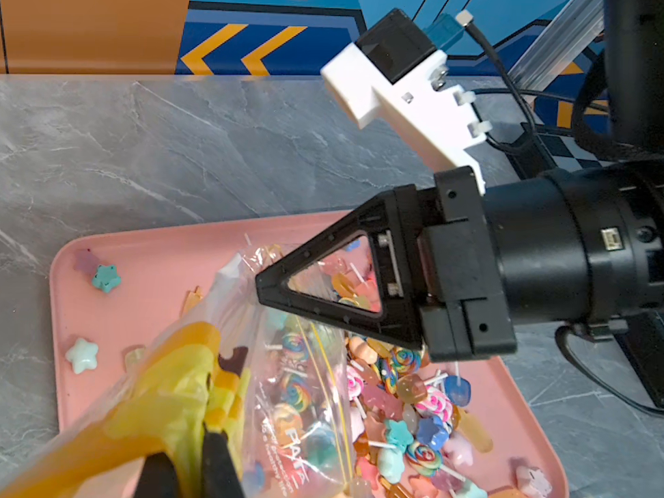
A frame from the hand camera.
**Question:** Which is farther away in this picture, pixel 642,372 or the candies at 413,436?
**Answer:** pixel 642,372

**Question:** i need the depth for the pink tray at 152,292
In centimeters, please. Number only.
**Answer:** 36.5

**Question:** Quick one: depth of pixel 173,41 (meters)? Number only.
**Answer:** 0.502

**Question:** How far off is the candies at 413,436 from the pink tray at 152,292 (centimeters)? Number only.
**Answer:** 23.4

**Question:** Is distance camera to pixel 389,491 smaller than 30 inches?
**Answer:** Yes

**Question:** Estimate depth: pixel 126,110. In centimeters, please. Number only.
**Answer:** 45.4

